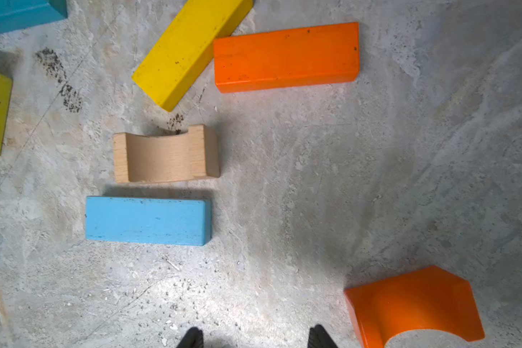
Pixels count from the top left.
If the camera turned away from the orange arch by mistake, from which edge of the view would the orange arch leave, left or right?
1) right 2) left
1) right
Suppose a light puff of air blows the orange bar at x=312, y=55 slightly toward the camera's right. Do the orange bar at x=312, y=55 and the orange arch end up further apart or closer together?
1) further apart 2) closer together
2) closer together
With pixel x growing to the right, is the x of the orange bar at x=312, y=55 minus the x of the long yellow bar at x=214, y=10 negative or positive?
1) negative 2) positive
2) positive
